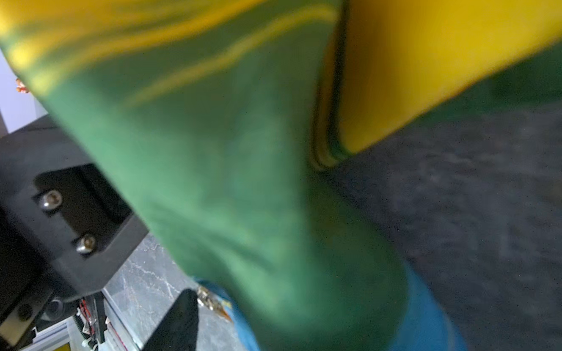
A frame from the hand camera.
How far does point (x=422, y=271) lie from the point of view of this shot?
Point (x=422, y=271) sits about 3.1 in away.

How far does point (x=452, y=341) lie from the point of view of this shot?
Point (x=452, y=341) sits about 2.9 in away.

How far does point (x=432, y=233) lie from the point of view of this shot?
Point (x=432, y=233) sits about 2.9 in away.

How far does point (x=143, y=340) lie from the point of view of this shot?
Point (x=143, y=340) sits about 10.3 in away.

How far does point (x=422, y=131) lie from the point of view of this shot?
Point (x=422, y=131) sits about 2.7 in away.

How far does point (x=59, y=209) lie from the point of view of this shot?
Point (x=59, y=209) sits about 3.9 in away.

